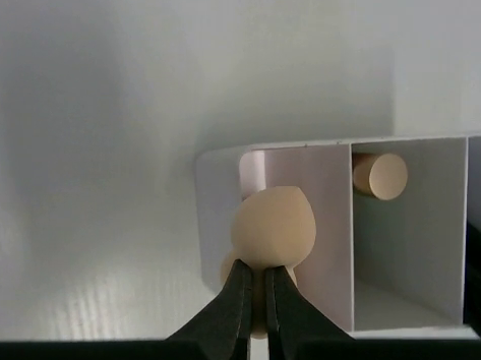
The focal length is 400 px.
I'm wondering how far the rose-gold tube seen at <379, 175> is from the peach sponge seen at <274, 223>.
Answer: 68 mm
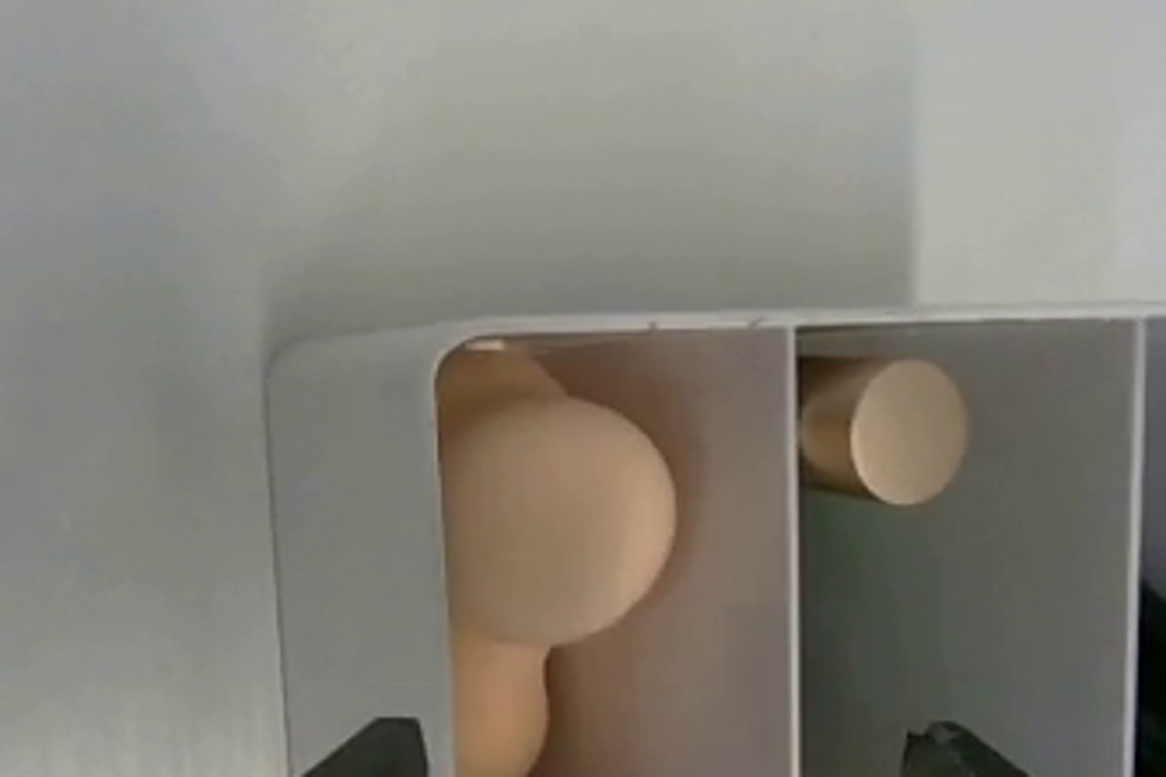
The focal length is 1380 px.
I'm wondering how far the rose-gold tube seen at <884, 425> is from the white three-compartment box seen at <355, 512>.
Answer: 83 mm
